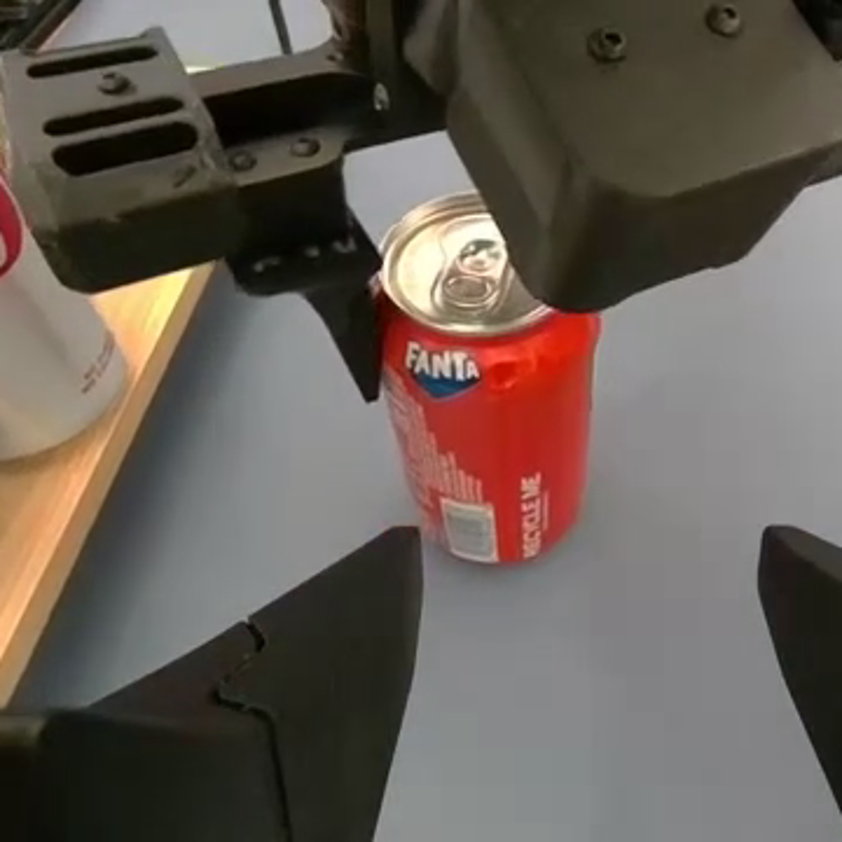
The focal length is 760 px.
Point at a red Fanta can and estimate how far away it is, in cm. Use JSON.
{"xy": [497, 445], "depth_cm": 20.3}
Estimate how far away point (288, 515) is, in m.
0.290
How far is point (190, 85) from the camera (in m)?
0.125
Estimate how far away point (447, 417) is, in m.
0.194
